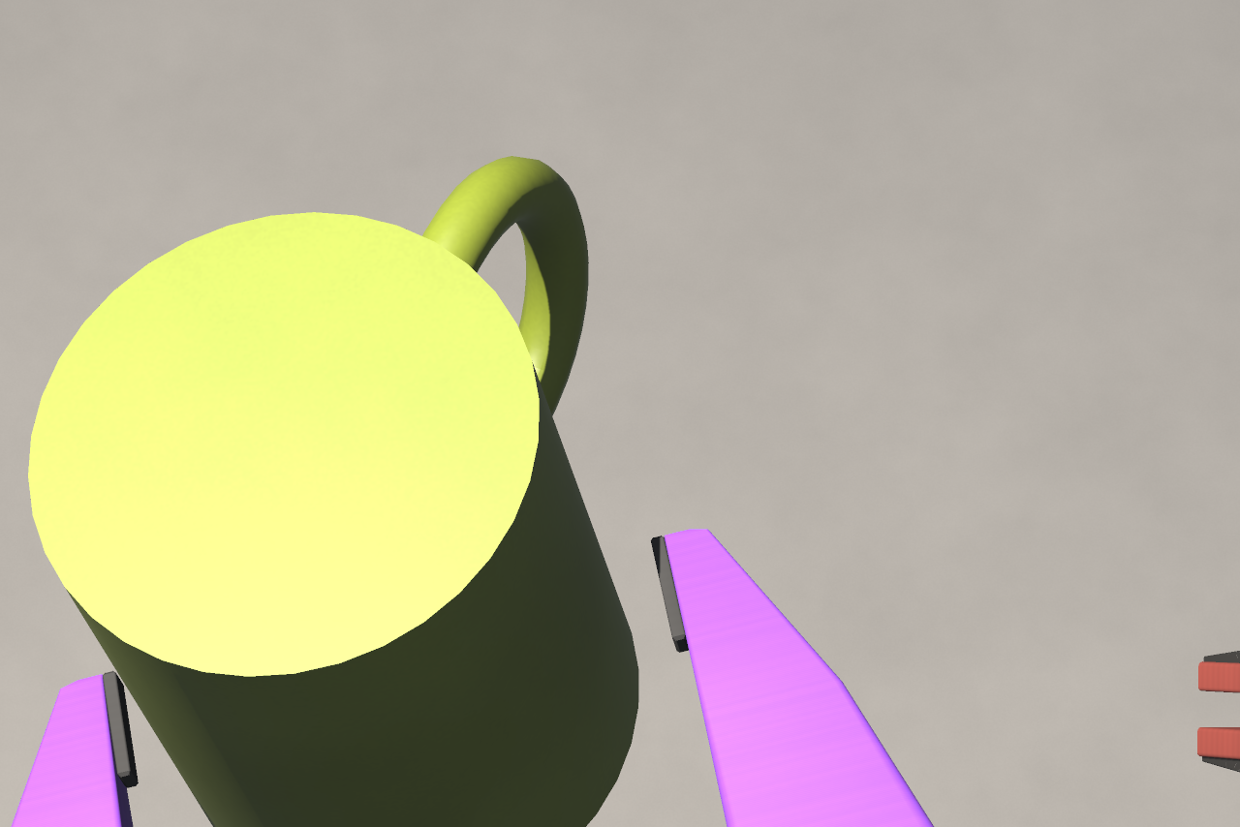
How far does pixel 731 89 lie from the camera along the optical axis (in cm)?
197.9

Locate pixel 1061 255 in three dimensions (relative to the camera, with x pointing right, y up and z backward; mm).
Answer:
(195, 70, -1939)

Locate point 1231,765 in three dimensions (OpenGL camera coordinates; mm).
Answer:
(127, -73, -908)

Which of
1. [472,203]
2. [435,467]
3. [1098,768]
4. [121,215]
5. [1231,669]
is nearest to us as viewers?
[435,467]

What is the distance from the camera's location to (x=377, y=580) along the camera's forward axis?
0.61 meters

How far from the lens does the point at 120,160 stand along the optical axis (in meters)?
1.96

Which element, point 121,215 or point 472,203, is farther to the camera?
point 121,215

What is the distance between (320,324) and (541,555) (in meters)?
0.05

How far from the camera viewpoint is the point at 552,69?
6.511ft

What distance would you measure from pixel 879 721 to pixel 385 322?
1.23m

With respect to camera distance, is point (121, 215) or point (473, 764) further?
point (121, 215)

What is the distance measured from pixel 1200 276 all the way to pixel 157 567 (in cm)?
136.2

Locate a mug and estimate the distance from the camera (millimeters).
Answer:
(348,518), 611 millimeters

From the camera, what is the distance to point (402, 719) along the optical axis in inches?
24.44

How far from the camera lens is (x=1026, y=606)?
186.1 centimetres

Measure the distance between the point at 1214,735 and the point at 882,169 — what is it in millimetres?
1062

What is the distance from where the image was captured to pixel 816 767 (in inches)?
24.50

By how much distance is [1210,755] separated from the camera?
2.996 feet
